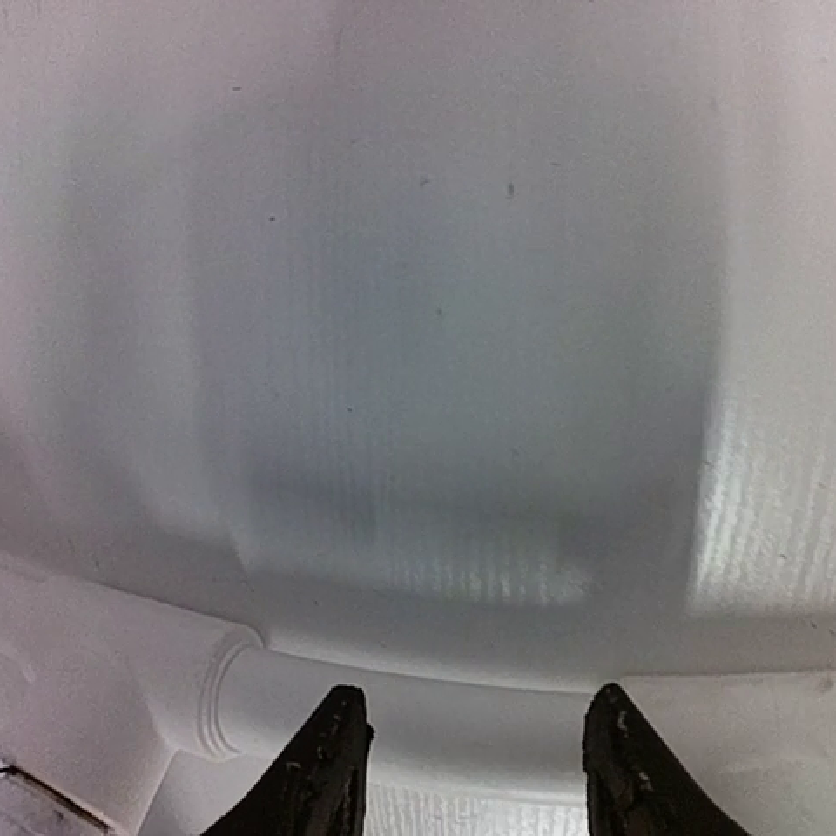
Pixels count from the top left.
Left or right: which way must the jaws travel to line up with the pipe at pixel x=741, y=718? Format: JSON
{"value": "right"}
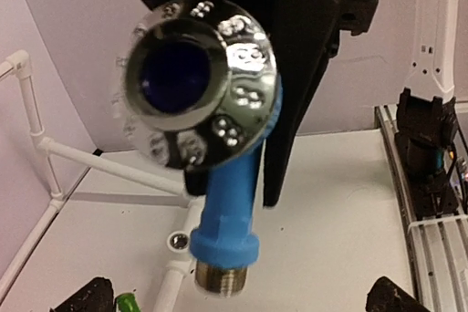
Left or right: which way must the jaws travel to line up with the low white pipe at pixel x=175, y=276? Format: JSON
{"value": "left"}
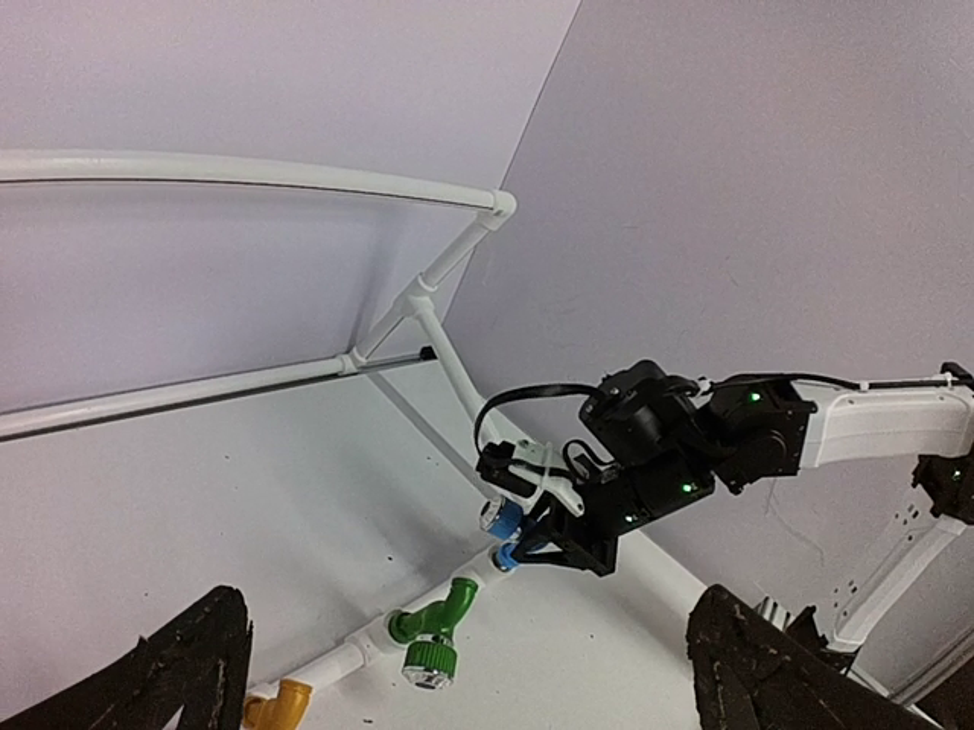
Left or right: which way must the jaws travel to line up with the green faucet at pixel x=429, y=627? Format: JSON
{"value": "left"}
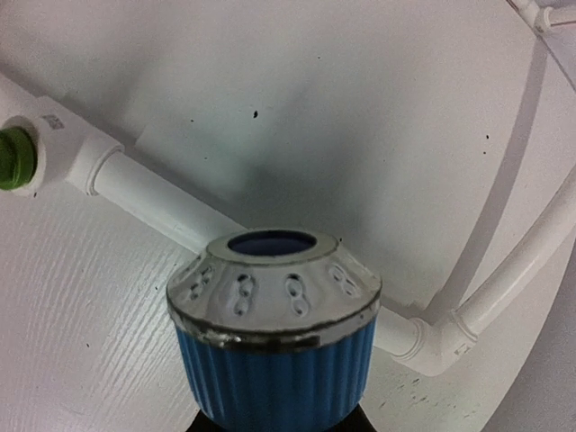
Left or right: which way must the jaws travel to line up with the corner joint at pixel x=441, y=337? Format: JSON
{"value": "right"}
